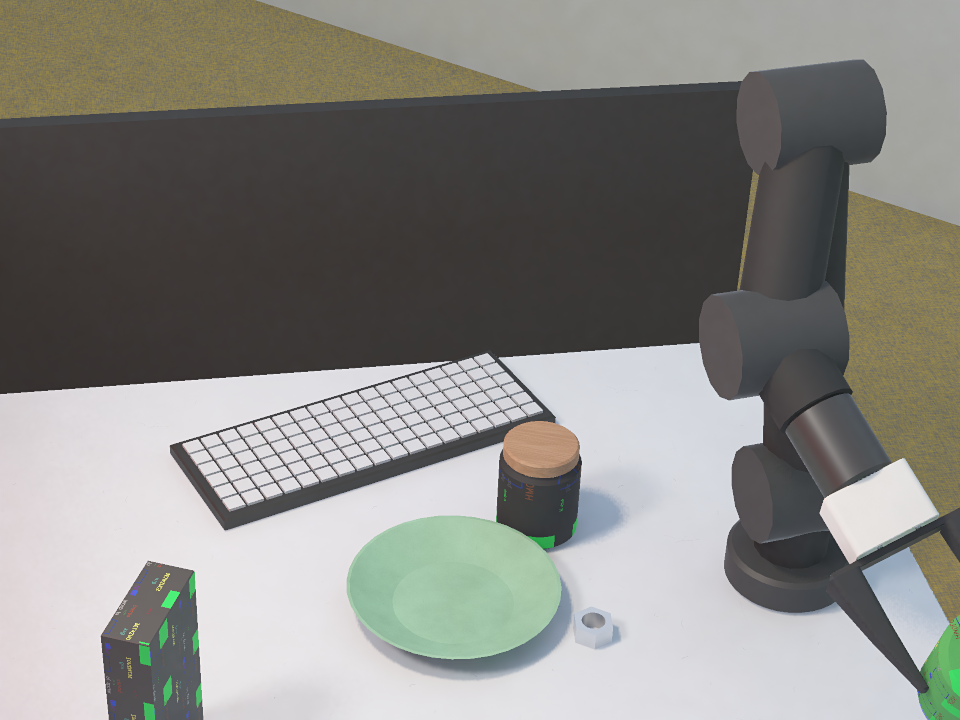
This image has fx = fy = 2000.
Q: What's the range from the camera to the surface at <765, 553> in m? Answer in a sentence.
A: From the lens, the surface at <765, 553> is about 1.8 metres away.
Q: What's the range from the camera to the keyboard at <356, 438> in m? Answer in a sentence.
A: From the lens, the keyboard at <356, 438> is about 1.9 metres away.
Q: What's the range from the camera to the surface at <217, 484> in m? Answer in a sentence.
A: From the lens, the surface at <217, 484> is about 1.9 metres away.
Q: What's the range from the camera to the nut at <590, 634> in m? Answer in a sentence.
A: From the lens, the nut at <590, 634> is about 1.7 metres away.
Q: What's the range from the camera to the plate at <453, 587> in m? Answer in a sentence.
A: From the lens, the plate at <453, 587> is about 1.8 metres away.
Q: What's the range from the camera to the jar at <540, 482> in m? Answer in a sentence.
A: From the lens, the jar at <540, 482> is about 1.8 metres away.
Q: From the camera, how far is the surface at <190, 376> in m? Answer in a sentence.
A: Looking through the camera, the surface at <190, 376> is about 2.3 metres away.
